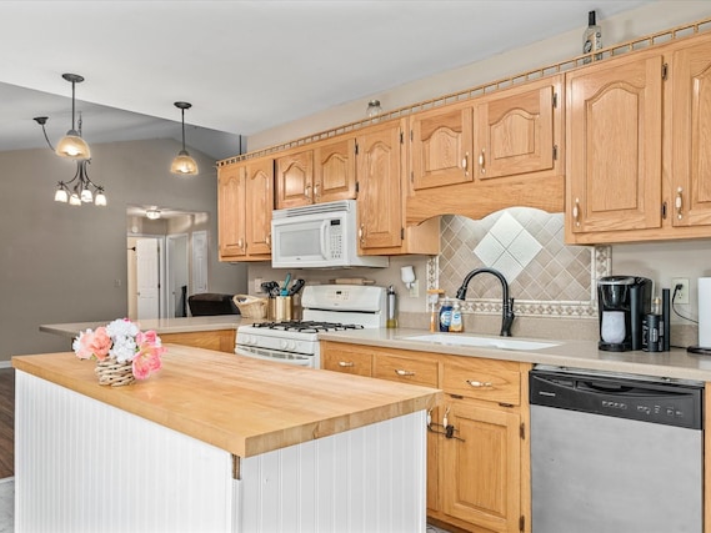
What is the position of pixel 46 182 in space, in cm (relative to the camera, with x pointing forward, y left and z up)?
(759, 418, 114)

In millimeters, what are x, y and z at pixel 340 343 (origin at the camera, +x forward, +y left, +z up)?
(3041, 82, -428)

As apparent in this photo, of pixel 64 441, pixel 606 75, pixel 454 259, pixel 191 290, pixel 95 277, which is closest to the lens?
pixel 64 441

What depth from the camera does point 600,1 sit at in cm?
243

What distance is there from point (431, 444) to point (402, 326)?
1071 mm

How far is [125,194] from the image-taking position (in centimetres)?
822

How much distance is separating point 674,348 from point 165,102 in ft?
11.5

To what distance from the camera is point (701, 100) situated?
2.01 metres

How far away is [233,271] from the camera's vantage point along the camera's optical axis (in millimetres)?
9255

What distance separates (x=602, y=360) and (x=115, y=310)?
766 cm

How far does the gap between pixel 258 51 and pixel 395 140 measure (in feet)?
2.96

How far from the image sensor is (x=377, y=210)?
3302mm

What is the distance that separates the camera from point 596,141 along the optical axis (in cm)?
230

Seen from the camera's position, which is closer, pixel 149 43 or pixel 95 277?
pixel 149 43

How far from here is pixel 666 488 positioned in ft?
5.98

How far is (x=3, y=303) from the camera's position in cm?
728

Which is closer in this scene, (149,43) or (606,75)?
(606,75)

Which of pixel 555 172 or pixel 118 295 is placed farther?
pixel 118 295

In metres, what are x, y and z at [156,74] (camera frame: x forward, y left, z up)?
(3.40, 1.21, 1.17)

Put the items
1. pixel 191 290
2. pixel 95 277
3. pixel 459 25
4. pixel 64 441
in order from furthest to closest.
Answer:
pixel 191 290 → pixel 95 277 → pixel 459 25 → pixel 64 441

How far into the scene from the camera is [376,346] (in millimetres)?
2809

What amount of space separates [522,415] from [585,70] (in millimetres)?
1487

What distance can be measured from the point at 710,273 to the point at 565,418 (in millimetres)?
888
